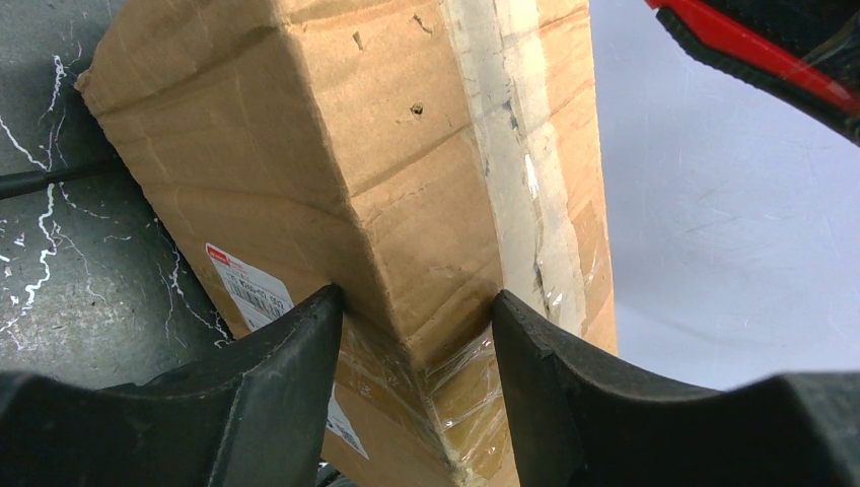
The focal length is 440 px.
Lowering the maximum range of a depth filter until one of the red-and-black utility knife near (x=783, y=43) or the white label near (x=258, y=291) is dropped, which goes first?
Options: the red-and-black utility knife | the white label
the white label
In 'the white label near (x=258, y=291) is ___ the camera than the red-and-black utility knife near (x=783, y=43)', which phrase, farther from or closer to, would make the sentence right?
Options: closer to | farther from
farther from
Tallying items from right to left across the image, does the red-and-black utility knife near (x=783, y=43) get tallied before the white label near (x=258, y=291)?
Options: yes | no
yes
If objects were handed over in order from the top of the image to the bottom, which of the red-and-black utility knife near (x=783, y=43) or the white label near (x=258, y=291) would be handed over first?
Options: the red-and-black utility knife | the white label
the red-and-black utility knife
